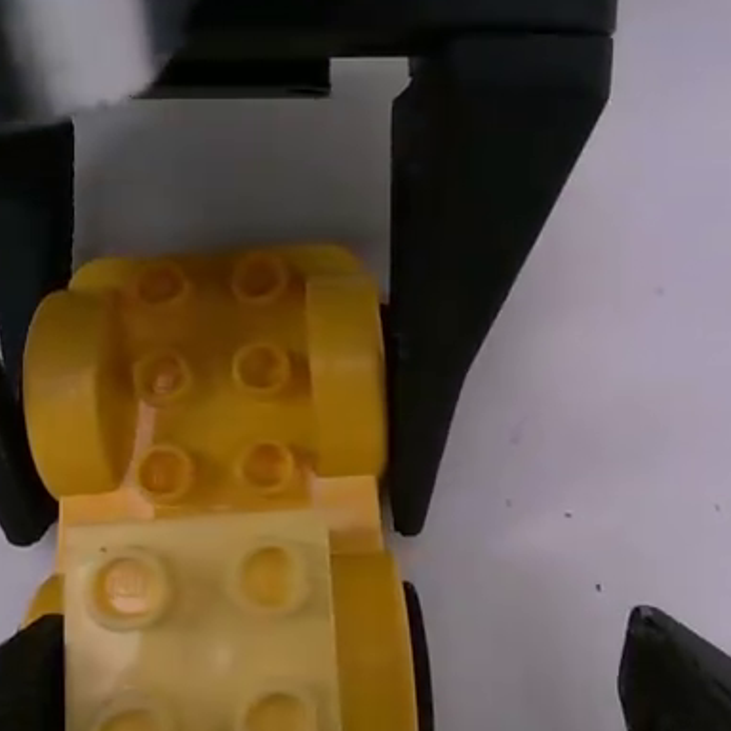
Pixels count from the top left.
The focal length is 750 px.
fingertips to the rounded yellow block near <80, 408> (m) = 0.05
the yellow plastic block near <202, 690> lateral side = left
